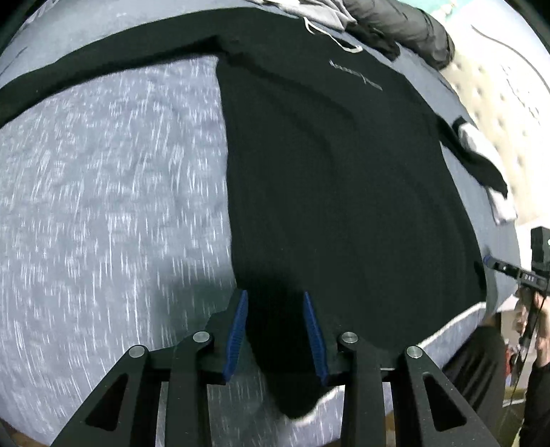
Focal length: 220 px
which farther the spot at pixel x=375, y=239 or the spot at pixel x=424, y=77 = spot at pixel x=424, y=77
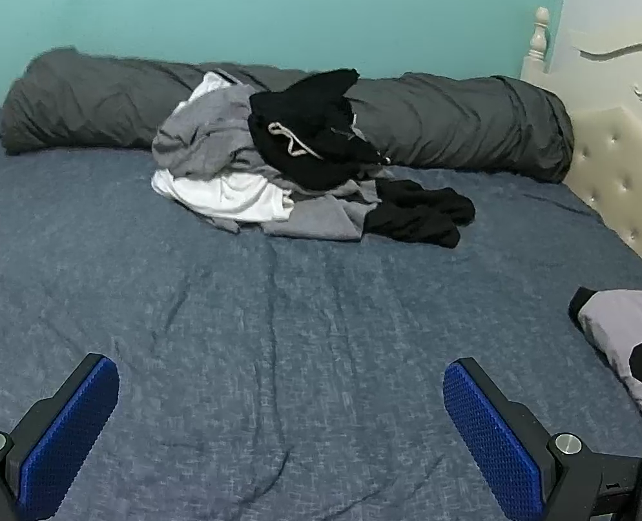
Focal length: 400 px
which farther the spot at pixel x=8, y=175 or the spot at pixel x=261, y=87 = spot at pixel x=261, y=87
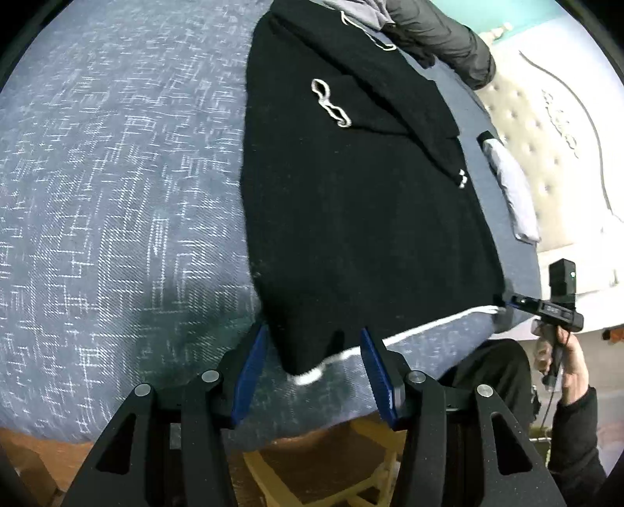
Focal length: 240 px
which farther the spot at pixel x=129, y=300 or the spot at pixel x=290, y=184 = spot at pixel x=290, y=184
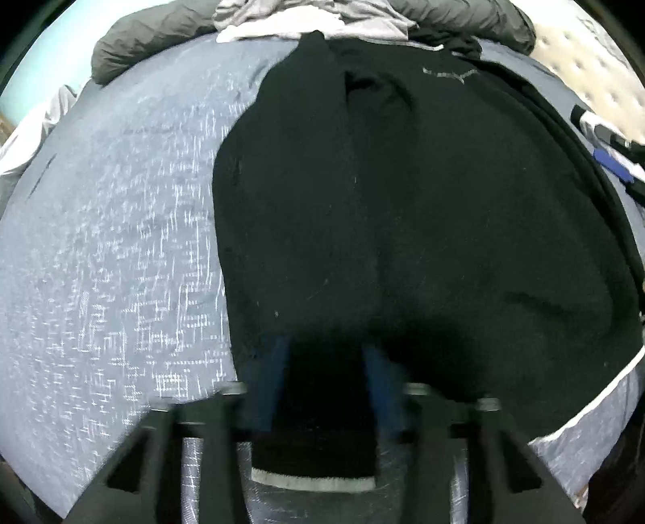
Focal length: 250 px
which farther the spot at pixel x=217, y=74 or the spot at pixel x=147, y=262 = spot at pixel x=217, y=74
